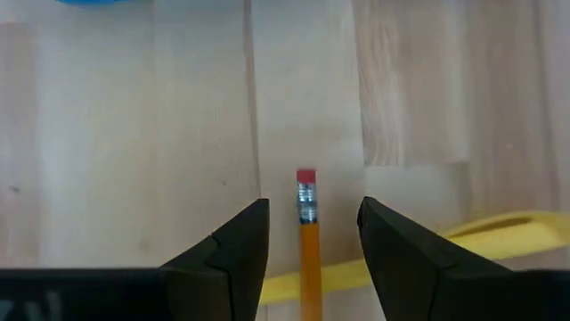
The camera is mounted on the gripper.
[request] Give the depth of the yellow pencil at [310, 263] relative to the camera. [inches] A rough figure will do. Digits only.
[reply] 5
[request] Estimate the distance between the camera and the spot at pixel [557, 100]. [inches] A rough figure will do. Digits only.
[reply] 5
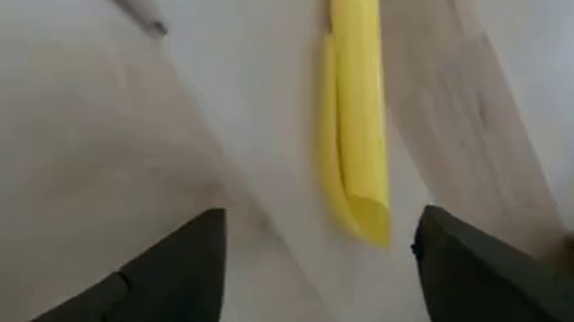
[request] Give the depth of the yellow pen at [350, 67] relative to the camera. [inches] A rough figure will do. Digits only.
[reply] 5
[request] Estimate the distance between the camera and the spot at pixel [414, 26]. [inches] A rough figure will do. Digits only.
[reply] 5
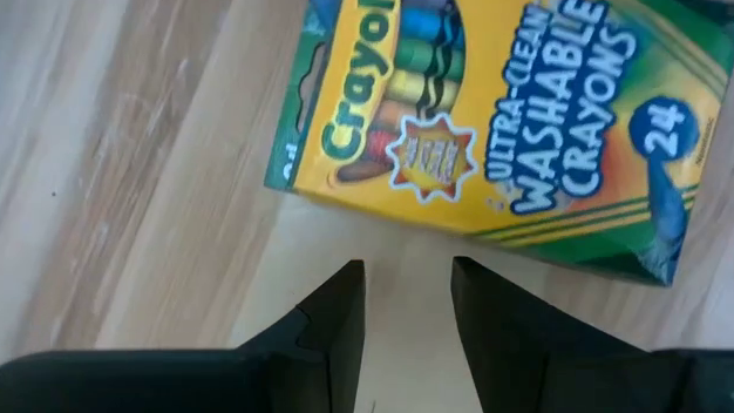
[request] Give the depth of the spot at pixel [29, 66] relative to the camera. [inches] A rough figure will do. Digits only.
[reply] 5
[request] Estimate the distance between the camera and the yellow-green crayon box at [487, 124]. [inches] A rough figure will do. Digits only.
[reply] 4
